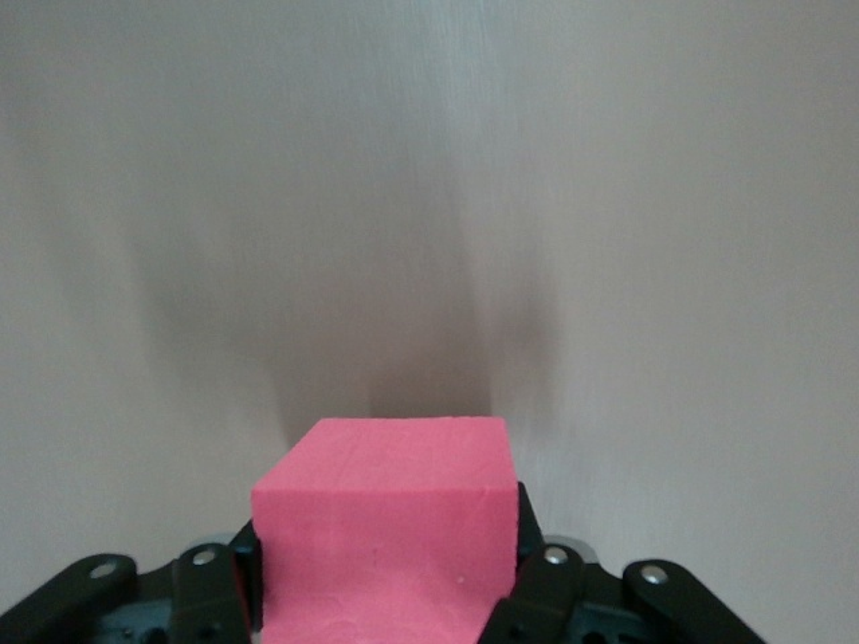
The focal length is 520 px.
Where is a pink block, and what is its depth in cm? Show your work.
Location: (385, 519)
Endpoints: (257, 530), (516, 530)
Size in pixels = 516 − 257 = 259 px
Physical size ≈ 5.9 cm
Distance from the camera = focal length × physical size ÷ size in pixels = 520 × 5.9 ÷ 259 = 11.8 cm
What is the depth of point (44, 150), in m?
0.183
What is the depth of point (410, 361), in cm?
18.6
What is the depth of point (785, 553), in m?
0.187
